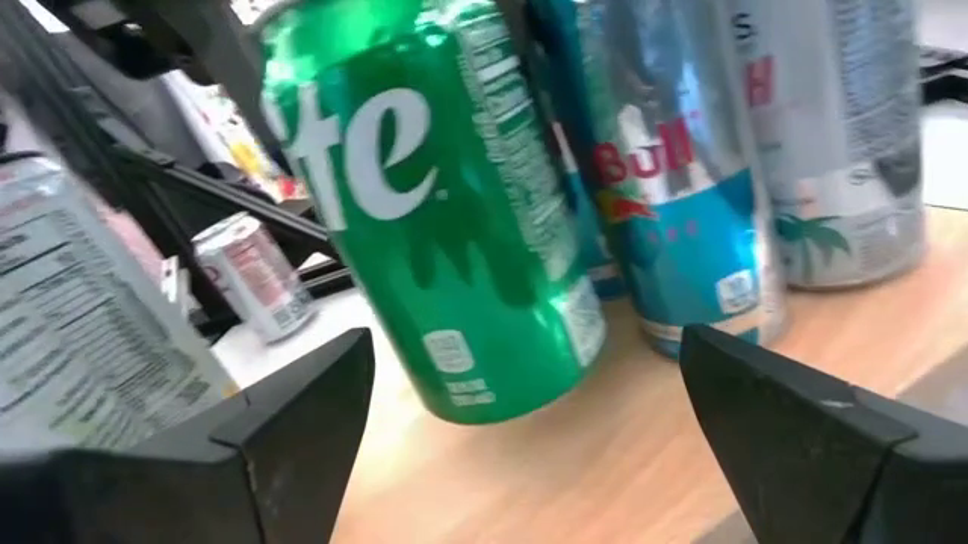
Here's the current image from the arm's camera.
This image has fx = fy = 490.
end effector line-up move for the board located at (x=636, y=454):
37 millimetres to the right / 51 millimetres down
the green can located at (x=439, y=212) L/R of the gripper:
left
Wrist image vertical direction from the gripper axis for the green can located at (x=439, y=212):
up
